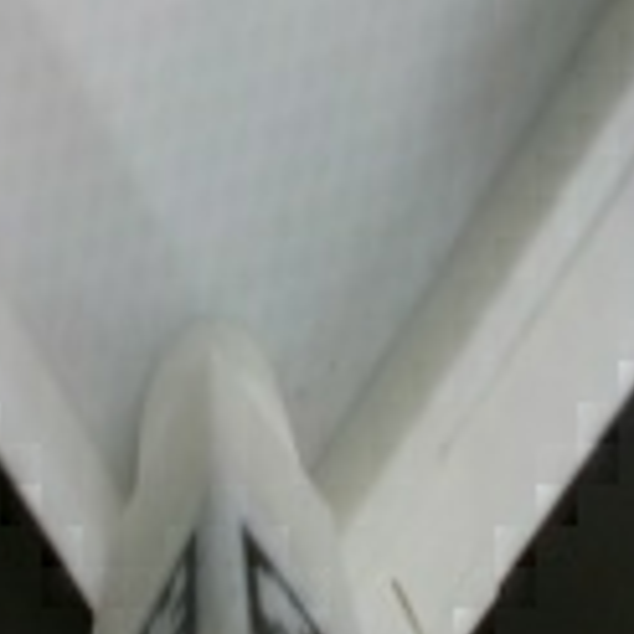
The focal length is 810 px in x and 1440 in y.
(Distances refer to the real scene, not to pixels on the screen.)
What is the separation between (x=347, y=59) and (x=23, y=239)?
0.239ft

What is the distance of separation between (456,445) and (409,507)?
0.01 metres

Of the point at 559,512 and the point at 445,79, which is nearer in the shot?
the point at 445,79

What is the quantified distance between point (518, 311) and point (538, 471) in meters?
0.02

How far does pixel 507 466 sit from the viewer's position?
170 millimetres

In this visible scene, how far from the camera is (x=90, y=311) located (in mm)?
174

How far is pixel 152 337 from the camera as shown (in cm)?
17.7

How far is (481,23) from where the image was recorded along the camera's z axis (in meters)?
0.18

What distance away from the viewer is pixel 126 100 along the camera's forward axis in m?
0.17

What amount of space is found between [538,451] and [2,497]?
116 mm

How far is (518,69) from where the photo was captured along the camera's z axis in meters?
0.18

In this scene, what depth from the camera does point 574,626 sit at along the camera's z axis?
208mm

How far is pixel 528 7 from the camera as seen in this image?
183 millimetres

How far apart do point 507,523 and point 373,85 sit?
59 millimetres

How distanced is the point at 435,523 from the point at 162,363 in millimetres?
61

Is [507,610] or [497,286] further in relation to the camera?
[507,610]

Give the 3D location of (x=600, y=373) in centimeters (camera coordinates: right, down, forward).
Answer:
(5.7, 0.6, 17.1)

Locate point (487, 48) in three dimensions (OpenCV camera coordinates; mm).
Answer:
(37, -33, 183)

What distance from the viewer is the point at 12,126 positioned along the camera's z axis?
165mm

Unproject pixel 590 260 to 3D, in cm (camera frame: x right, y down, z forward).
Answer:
(5.4, -0.6, 16.7)
